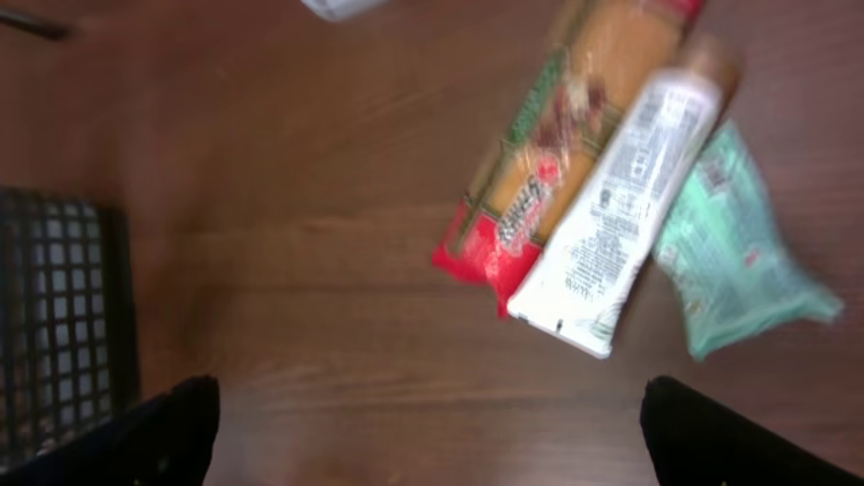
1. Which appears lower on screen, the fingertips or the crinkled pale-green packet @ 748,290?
In the shot, the fingertips appear lower than the crinkled pale-green packet @ 748,290.
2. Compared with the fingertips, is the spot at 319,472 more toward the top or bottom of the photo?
The spot at 319,472 is closer to the bottom edge than the fingertips.
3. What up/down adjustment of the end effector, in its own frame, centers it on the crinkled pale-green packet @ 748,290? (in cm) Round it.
It's 7 centimeters down in the gripper's frame.
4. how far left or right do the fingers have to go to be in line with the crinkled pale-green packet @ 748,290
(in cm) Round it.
It comes to 20 centimeters right.
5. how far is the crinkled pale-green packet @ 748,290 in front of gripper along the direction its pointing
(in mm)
Roughly 163 millimeters.
